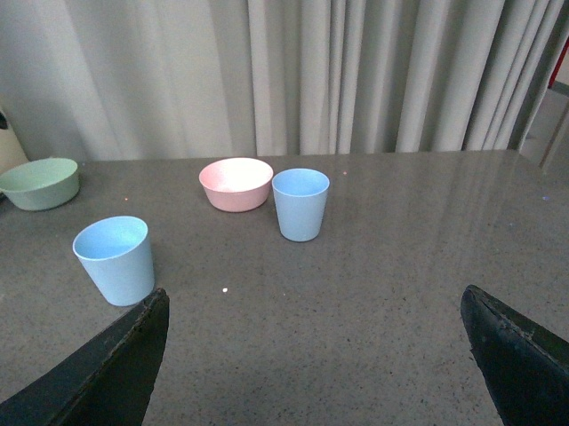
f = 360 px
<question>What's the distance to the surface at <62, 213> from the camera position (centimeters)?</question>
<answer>Approximately 57.0 cm.</answer>
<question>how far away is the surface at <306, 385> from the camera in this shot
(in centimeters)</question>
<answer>I'd say 31.9 cm.</answer>
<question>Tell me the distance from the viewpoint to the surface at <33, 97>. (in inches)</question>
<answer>The camera is 26.4 in from the surface at <33, 97>.</answer>
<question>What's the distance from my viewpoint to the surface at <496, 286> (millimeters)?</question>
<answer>425 mm from the camera.</answer>
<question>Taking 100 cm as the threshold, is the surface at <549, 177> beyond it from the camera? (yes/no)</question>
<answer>no</answer>
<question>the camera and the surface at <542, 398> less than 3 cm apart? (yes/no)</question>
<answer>no</answer>
